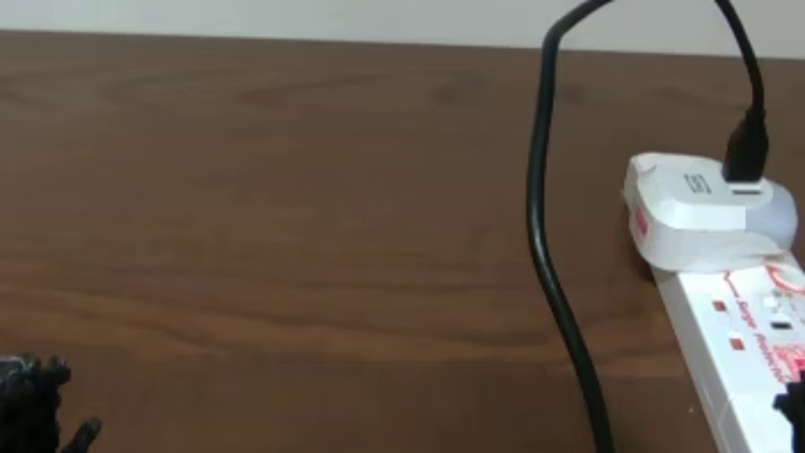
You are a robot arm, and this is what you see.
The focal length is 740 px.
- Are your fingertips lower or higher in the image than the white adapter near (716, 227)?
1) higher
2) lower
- 2) lower
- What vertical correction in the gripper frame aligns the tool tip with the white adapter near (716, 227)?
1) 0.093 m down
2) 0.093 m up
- 1) 0.093 m down
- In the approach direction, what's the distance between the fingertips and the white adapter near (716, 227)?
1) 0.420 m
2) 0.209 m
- 2) 0.209 m
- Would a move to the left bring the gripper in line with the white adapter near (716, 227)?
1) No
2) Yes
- 1) No
